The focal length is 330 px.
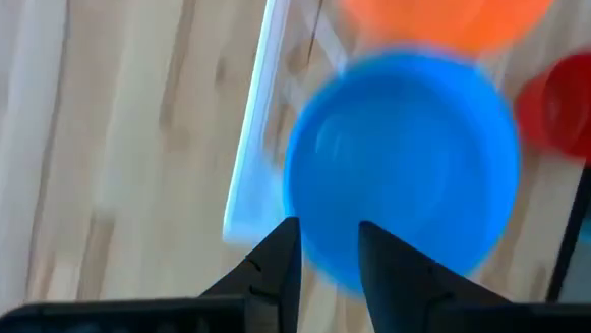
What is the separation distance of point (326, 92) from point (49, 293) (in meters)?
0.349

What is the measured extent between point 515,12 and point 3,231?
44.0 centimetres

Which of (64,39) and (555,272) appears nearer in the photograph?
(64,39)

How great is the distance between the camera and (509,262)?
1.290ft

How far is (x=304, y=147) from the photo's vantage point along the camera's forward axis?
16.3cm

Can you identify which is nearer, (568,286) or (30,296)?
(30,296)

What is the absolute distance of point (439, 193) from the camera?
0.642 ft

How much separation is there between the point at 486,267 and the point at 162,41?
43.9 cm

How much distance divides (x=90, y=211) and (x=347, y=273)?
11.05 inches

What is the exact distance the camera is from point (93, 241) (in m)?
0.327

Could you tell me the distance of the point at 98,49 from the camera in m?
0.313

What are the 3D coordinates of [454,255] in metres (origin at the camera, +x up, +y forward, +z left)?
(-0.048, 0.174, -0.086)

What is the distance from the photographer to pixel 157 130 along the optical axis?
0.326 m

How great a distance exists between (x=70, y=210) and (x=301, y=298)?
0.825 feet

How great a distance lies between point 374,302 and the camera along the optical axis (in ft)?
0.284

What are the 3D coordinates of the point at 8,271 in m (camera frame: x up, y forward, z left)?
(-0.102, 0.320, 0.278)

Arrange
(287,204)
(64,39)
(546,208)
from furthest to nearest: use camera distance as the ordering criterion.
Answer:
(546,208) > (64,39) > (287,204)

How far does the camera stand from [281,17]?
0.622 ft

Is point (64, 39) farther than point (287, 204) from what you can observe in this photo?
Yes

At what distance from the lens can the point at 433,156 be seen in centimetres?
19.2

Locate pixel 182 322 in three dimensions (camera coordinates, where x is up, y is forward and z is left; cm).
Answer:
(-1.7, 3.6, 1.2)

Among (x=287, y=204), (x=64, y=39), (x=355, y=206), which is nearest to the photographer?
(x=287, y=204)

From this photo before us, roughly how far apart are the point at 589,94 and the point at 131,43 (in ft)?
1.653
